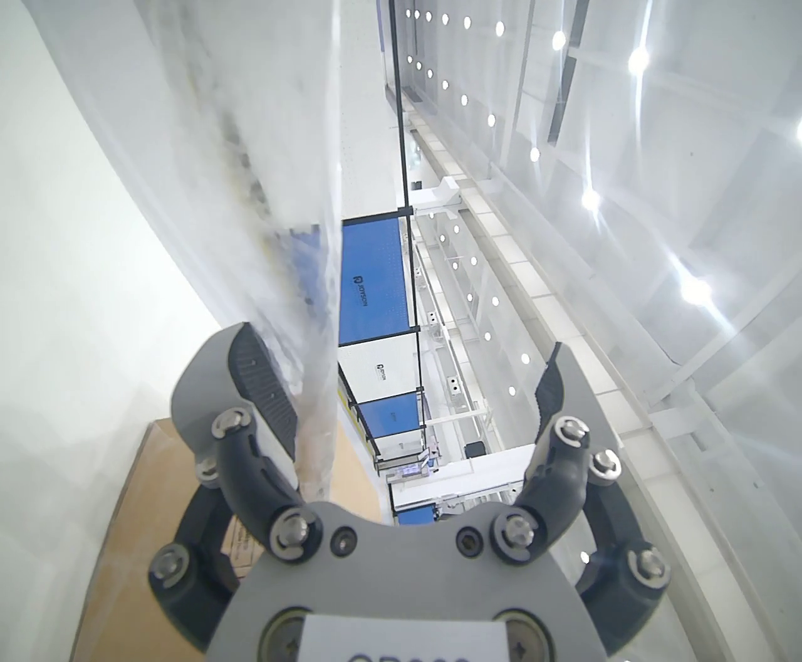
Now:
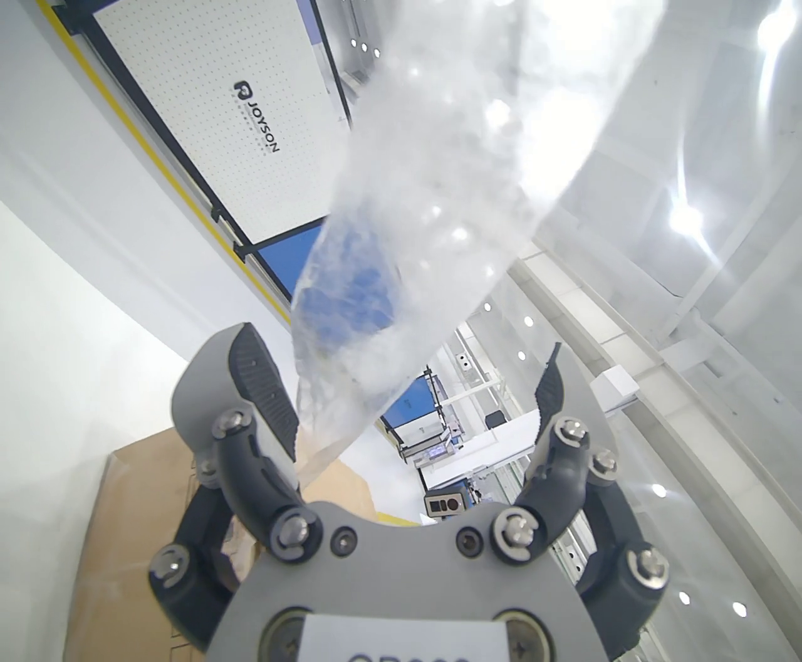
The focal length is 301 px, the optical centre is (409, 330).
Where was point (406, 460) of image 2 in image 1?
[379, 473]
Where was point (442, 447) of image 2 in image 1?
[417, 467]
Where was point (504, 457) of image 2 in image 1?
[476, 490]
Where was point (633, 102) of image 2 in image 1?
[666, 169]
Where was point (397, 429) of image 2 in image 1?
[377, 439]
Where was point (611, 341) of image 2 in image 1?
[603, 395]
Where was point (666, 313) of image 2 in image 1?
[662, 378]
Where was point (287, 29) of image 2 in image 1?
[361, 35]
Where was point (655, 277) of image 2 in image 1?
[657, 340]
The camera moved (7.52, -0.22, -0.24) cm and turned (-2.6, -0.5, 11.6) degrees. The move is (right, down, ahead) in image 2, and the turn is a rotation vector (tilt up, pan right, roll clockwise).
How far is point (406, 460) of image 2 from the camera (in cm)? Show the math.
Same point in image 1: (379, 473)
Lens distortion: small
Without the rotation = (379, 473) rotated by (2.6, 0.5, -11.6) degrees = (410, 459)
Disparity in x = 410 - 406 = 4 px, too small to triangulate
Estimated depth ≈ 633.6 cm
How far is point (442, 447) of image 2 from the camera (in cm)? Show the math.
Same point in image 1: (417, 467)
Lens distortion: small
Without the rotation = (417, 467) rotated by (2.6, 0.5, -11.6) degrees = (445, 446)
Disparity in x = 445 - 442 = 3 px, too small to triangulate
Estimated depth ≈ 671.9 cm
